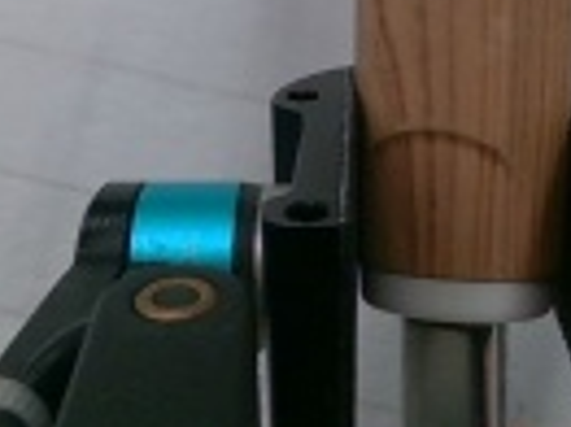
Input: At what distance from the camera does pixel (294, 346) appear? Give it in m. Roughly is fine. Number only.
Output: 0.07
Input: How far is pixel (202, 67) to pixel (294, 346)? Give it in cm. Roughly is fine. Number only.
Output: 8
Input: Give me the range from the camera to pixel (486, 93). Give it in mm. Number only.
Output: 80
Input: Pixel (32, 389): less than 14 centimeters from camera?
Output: yes
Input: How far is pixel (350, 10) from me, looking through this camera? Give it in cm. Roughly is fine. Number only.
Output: 14
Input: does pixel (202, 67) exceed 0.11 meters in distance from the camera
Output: yes
